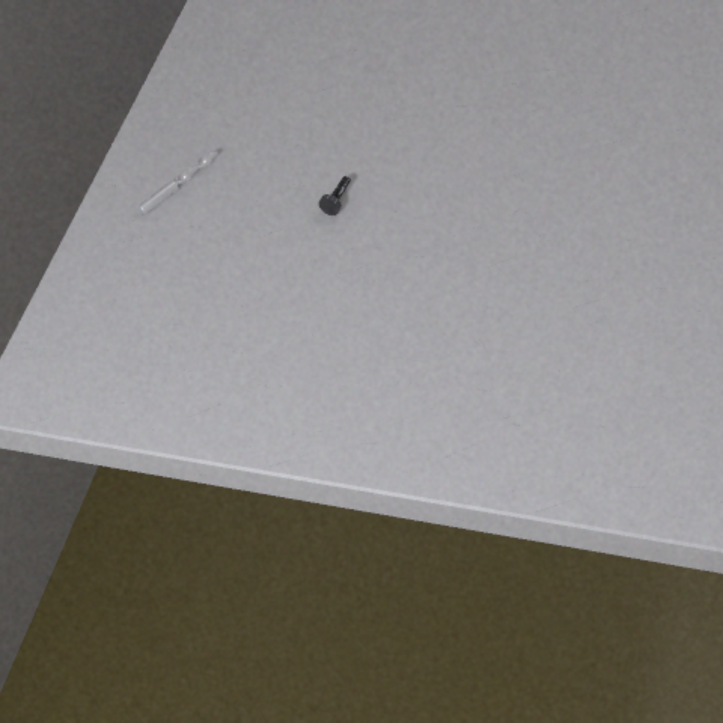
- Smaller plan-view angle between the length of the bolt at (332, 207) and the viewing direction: 27°
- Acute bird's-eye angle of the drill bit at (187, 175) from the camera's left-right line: 50°
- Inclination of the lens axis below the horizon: 50°
